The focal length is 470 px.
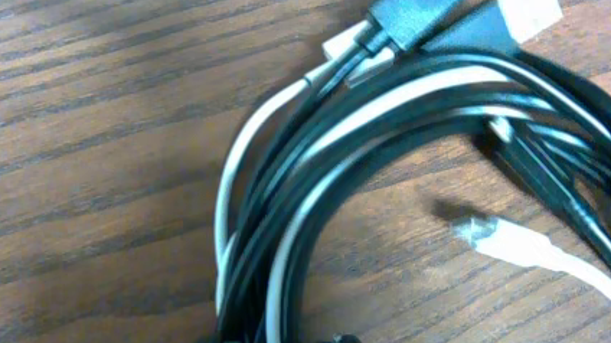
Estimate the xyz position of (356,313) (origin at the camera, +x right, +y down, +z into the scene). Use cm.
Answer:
(1.2, 3.5, 11.3)

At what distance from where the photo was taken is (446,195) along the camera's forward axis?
0.126m

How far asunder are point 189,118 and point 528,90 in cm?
8.6

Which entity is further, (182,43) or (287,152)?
(182,43)

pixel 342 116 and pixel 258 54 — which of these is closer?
pixel 342 116

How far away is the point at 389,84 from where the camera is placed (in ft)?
0.380

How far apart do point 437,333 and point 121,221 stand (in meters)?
0.082

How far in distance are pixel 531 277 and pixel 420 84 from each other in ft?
0.188

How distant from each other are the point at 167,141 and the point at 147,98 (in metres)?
0.014

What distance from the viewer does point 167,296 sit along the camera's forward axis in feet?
0.354

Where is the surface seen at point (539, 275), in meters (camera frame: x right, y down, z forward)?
(0.060, 0.027, 0.122)

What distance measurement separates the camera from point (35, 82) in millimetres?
121

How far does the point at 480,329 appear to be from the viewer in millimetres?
116

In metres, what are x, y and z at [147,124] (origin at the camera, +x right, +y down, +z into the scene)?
(-0.042, -0.012, 0.122)

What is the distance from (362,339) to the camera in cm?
11.1

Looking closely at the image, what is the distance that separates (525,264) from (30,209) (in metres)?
0.125

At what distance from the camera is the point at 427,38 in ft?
0.417

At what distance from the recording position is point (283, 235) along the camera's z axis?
0.105m

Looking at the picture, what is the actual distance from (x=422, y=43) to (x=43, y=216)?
0.345ft

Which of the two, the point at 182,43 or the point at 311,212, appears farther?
the point at 182,43

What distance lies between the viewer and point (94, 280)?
0.107 metres
